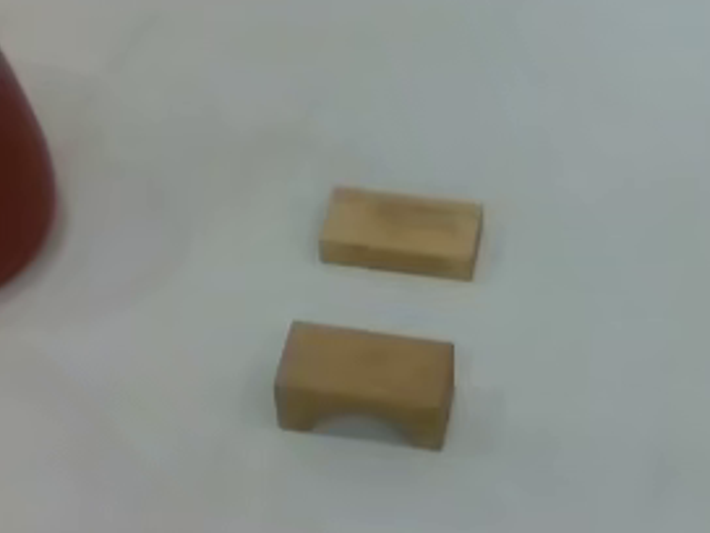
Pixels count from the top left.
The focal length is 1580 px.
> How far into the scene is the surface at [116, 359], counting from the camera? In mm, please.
596 mm
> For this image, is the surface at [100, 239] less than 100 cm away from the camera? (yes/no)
yes
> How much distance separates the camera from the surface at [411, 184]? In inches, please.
25.6 in
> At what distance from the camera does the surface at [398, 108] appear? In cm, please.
67.7 cm
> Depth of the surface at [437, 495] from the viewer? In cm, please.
55.6 cm
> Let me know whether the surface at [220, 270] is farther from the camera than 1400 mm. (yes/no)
no
